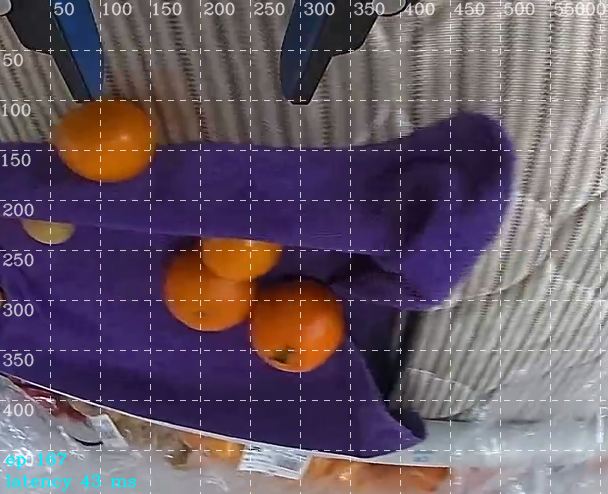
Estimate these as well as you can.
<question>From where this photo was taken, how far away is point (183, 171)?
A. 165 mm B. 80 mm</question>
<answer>A</answer>
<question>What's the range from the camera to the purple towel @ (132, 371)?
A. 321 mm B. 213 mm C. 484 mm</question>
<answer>A</answer>
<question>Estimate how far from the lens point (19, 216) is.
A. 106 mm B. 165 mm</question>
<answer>B</answer>
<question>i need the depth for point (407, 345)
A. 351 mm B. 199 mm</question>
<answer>B</answer>
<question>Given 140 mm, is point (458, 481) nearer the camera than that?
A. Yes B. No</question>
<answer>B</answer>
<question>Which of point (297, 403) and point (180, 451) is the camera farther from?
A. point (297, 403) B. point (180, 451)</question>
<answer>B</answer>
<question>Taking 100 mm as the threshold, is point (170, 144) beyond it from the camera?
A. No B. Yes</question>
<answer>B</answer>
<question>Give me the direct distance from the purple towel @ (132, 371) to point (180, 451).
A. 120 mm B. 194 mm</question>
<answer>A</answer>
